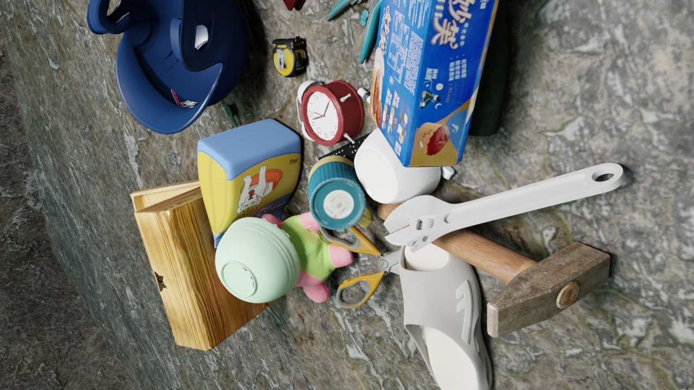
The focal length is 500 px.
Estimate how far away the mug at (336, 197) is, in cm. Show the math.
Endpoints: (339, 155), (339, 230)
Actual size ≈ 10.9 cm
Apparent size = 230 - 155 = 75 px
Distance from the camera = focal length * actual size / apparent size = 500 * 10.9 / 75 = 72.7 cm
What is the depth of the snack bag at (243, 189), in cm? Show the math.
Endpoints: (216, 133), (216, 247)
Actual size ≈ 20.2 cm
Apparent size = 247 - 133 = 114 px
Distance from the camera = focal length * actual size / apparent size = 500 * 20.2 / 114 = 88.6 cm
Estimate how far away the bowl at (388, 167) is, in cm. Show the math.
Endpoints: (358, 148), (430, 193)
Actual size ≈ 11.3 cm
Apparent size = sqrt((430 - 358)^2 + (193 - 148)^2) = 85 px
Distance from the camera = focal length * actual size / apparent size = 500 * 11.3 / 85 = 66.5 cm
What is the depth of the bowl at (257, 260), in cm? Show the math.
Endpoints: (256, 217), (256, 303)
Actual size ≈ 14.2 cm
Apparent size = 303 - 217 = 86 px
Distance from the camera = focal length * actual size / apparent size = 500 * 14.2 / 86 = 82.6 cm
